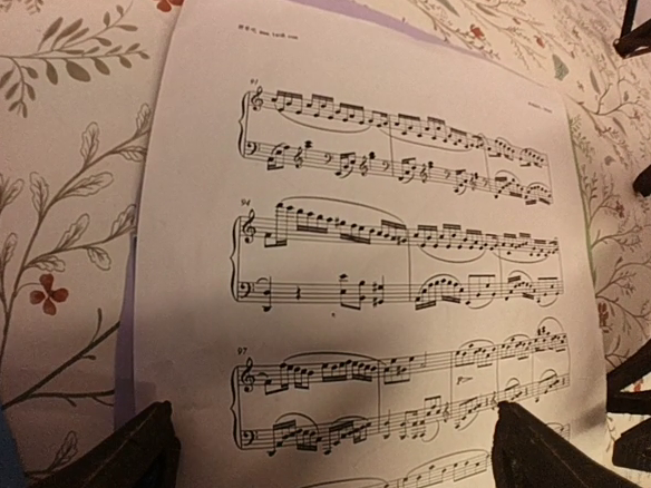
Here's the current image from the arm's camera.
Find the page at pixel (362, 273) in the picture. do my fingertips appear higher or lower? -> lower
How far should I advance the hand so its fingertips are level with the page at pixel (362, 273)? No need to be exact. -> approximately 5 centimetres
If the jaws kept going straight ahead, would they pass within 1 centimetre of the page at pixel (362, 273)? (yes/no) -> no
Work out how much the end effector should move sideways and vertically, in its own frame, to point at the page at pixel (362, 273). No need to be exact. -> 1 centimetre to the right, then 2 centimetres up
